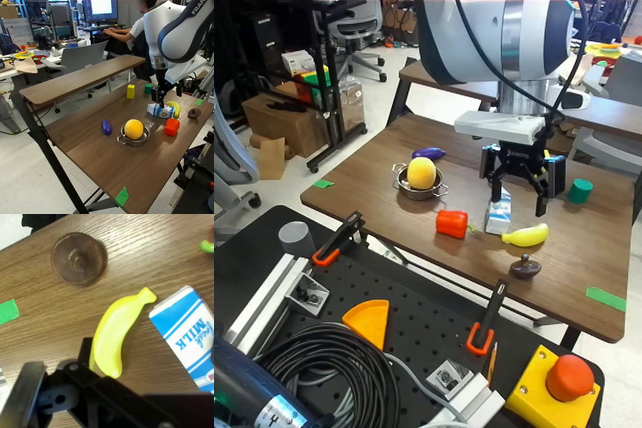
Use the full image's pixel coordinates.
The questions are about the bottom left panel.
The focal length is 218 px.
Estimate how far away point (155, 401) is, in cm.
8.9
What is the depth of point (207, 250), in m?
0.168
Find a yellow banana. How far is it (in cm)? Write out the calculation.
Location: (115, 332)
Opposite edges: (100, 369), (135, 294)
Size in the image = √((135 − 100)² + (369 − 294)²) = 83 px
Real size ≈ 8.3 cm
Distance from the camera = focal length × real size / size in the image = 218 × 8.3 / 83 = 21.8 cm
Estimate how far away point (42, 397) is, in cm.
10.2
